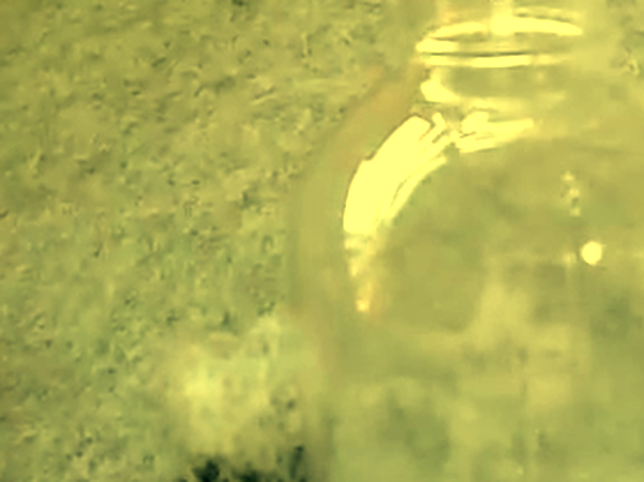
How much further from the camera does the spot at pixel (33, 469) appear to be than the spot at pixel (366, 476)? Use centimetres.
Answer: approximately 11.9 centimeters
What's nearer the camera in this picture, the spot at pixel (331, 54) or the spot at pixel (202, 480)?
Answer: the spot at pixel (202, 480)
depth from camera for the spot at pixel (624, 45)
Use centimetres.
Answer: approximately 23.7 centimeters
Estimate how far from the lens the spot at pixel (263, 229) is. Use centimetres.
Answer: approximately 24.4 centimeters
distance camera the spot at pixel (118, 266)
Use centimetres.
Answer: approximately 25.4 centimeters
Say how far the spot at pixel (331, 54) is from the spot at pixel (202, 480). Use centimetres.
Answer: approximately 17.3 centimeters
